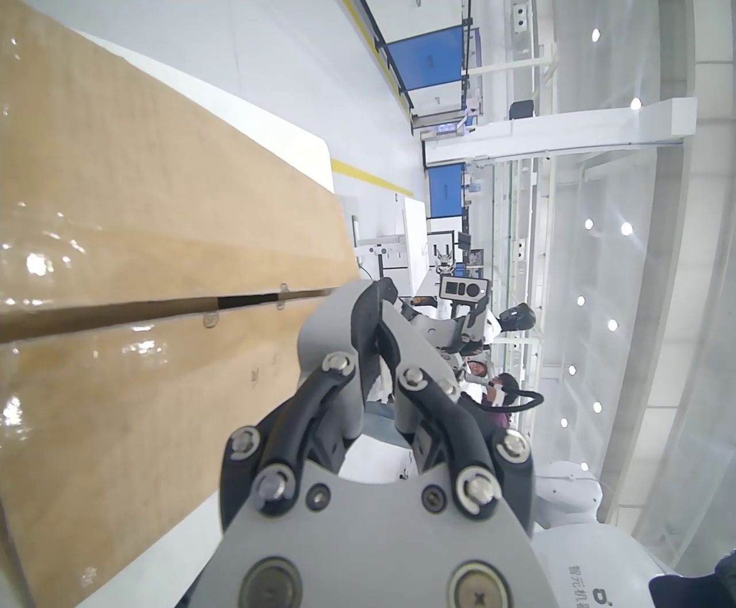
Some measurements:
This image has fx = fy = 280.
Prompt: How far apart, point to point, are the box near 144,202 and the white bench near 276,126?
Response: 0.441 m.

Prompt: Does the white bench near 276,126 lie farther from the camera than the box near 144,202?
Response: Yes.

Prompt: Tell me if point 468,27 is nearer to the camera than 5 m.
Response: Yes.

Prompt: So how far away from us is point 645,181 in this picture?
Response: 3.866 m.

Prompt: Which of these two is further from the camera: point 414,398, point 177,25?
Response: Point 177,25.

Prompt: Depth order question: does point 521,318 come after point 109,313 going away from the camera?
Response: Yes.

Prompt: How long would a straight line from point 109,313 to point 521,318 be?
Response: 2.157 m.

